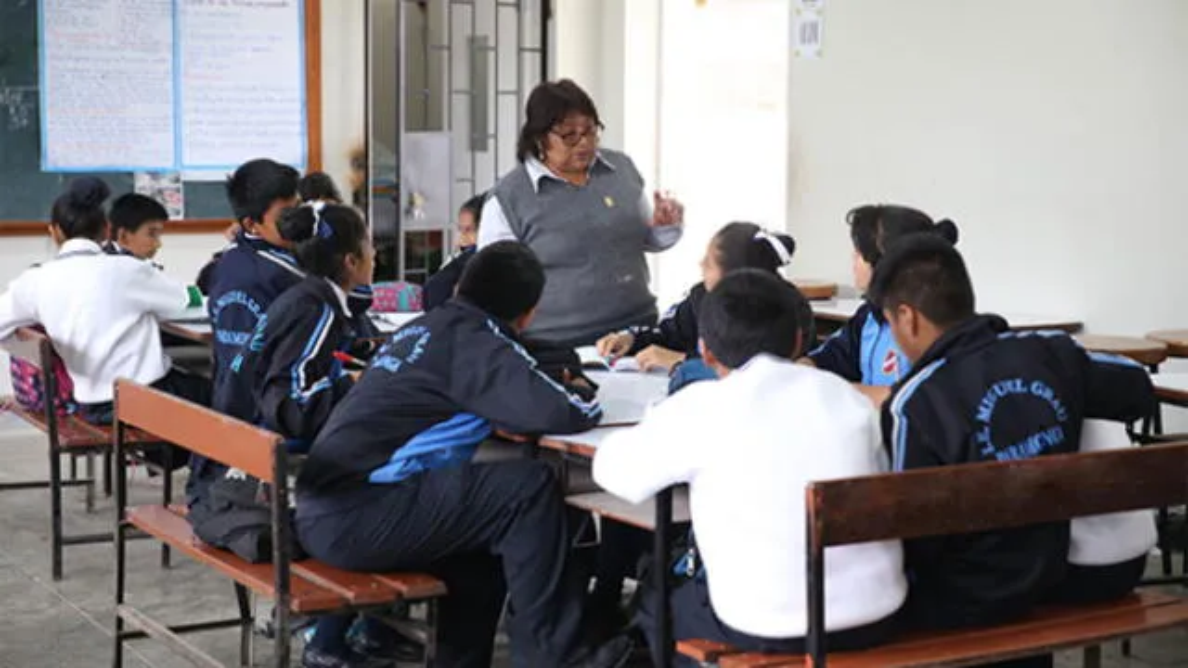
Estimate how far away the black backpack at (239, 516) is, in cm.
348.0
